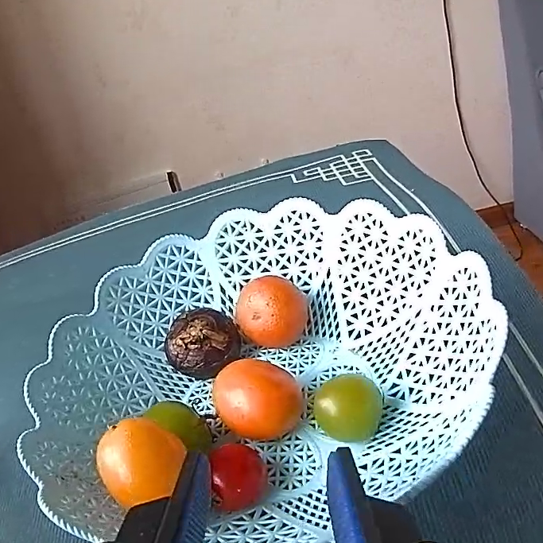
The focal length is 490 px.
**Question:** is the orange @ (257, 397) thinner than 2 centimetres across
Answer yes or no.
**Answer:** No

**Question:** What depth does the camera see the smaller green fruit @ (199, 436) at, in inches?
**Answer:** About 8.2 inches

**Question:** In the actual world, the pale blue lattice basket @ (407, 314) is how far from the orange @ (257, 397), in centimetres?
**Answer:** About 9.0 centimetres

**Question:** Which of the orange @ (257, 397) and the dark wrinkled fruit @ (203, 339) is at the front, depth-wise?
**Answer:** The orange

